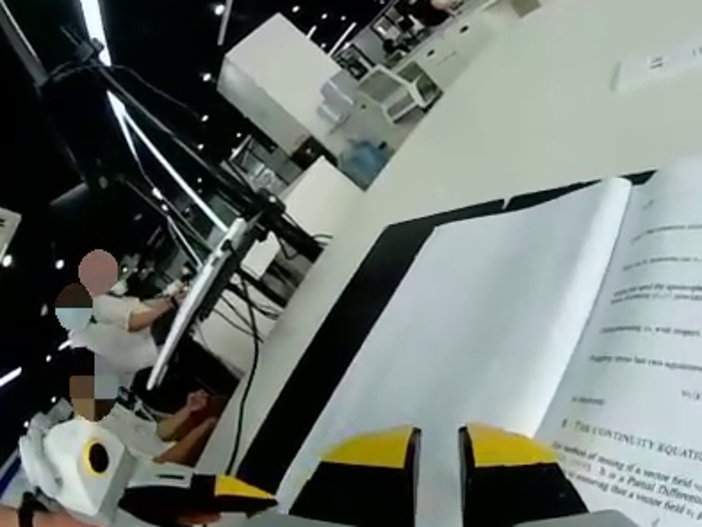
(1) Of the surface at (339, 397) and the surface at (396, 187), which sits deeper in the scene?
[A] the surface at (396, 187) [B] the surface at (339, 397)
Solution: [A] the surface at (396, 187)
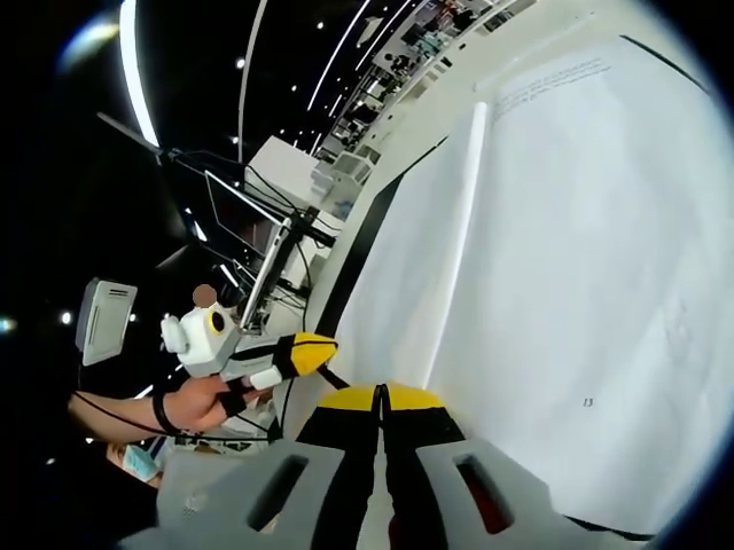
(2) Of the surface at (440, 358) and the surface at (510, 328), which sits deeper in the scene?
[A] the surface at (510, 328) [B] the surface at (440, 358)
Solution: [B] the surface at (440, 358)
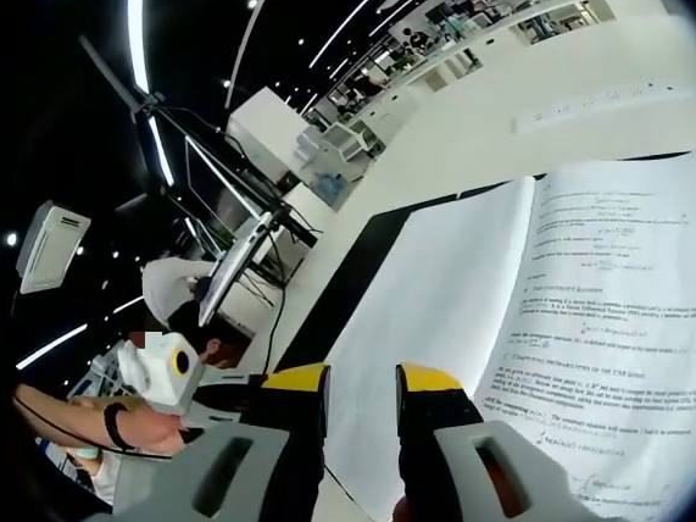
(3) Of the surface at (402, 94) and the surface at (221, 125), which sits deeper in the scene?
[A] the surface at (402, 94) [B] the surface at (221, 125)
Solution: [B] the surface at (221, 125)
